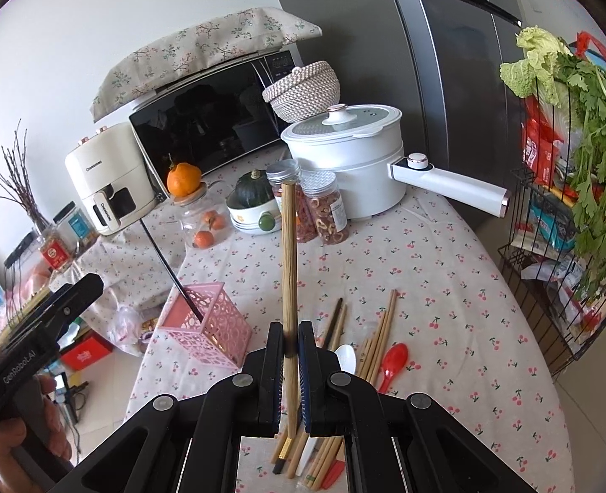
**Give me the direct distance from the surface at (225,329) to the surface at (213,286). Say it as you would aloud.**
Six centimetres.

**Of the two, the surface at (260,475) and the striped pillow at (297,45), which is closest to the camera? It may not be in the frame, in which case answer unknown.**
unknown

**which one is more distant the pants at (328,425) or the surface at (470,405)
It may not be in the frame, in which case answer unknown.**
unknown

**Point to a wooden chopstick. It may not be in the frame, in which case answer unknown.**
(289,262)

